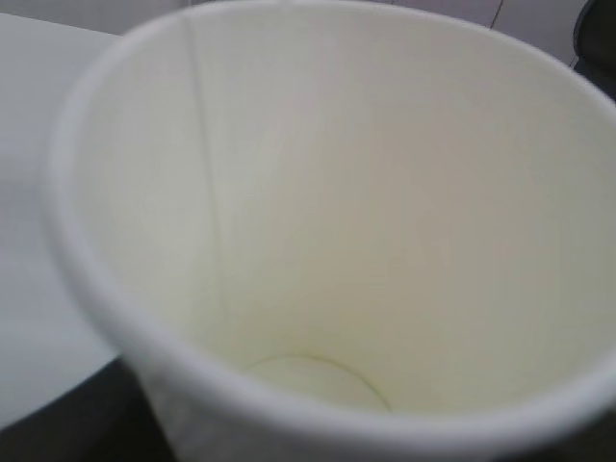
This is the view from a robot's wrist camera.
Estimate the camera's range to the spot at (5,259). In centimetres, please. No need to be exact. Roughly 24 cm from the viewpoint.
How far away does the spot at (550,23) sit from the point where this was shot (centimetres)? No need to be exact. Looks like 125 cm.
Estimate the real-world distance between the spot at (53,383) and the spot at (27,266). In centimetres, please. No need to be exact. Straight line: 7 cm.
Where along the depth axis is the spot at (31,218), counting from the camera (centimetres)? No need to be exact. The depth is 27 cm.
In this image, is the spot at (23,407) over 30 cm away from the camera? Write 1 for yes and 0 for no. 0
Pick the farther one: the spot at (11,391) or the spot at (27,266). The spot at (27,266), I'd say.
Where along the depth axis is the spot at (53,383), counting from the camera (centimetres)? No need to be exact. It's 20 cm away.
Please give distance of the spot at (5,259) from the spot at (11,391). In centimetres, please. No need to be exact. About 8 cm apart.
